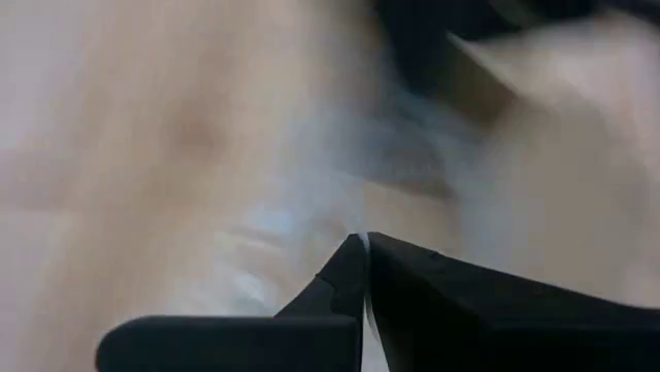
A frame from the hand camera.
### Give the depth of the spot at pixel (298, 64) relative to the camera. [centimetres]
The depth is 29.6 cm.

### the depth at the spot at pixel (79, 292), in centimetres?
The camera is 21.4 cm from the spot at pixel (79, 292).

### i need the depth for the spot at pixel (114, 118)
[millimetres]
The depth is 258 mm.

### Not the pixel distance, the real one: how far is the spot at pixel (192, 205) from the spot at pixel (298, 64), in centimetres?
About 15.1 cm.

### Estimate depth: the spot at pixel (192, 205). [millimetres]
Around 243 mm.

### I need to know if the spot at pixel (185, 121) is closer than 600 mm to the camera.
yes

